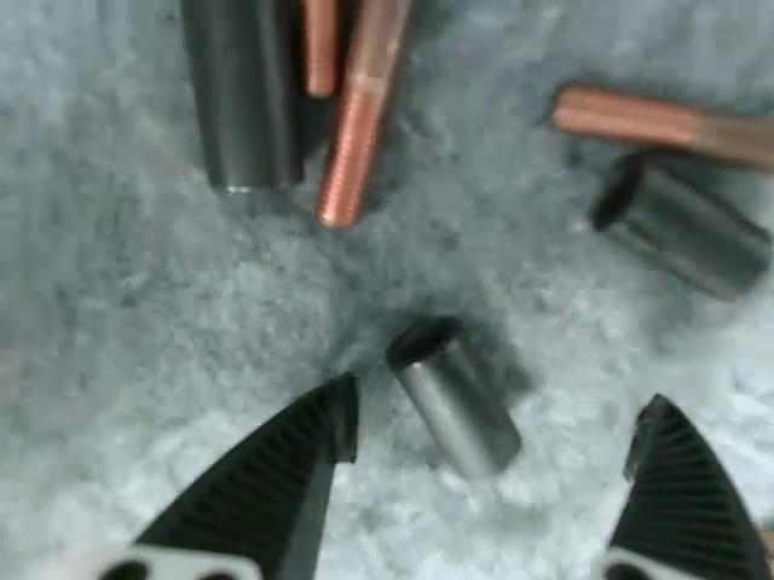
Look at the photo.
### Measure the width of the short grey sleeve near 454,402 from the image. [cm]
1.7 centimetres

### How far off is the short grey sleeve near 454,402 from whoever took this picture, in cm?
11.5 centimetres

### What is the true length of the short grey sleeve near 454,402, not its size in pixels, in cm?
3.8 centimetres

